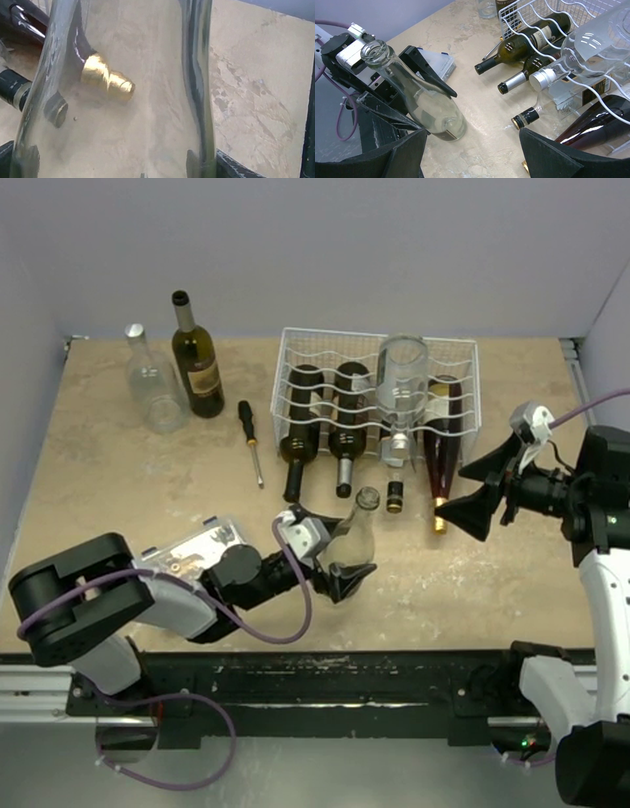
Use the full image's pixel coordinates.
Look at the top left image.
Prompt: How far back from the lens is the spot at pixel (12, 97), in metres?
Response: 0.272

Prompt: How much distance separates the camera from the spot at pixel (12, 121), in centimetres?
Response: 31.5

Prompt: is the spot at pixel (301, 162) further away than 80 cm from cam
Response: no

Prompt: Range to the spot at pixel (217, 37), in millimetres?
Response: 483

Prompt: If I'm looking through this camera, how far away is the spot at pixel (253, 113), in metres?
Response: 0.375

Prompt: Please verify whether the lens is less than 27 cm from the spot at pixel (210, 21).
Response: no

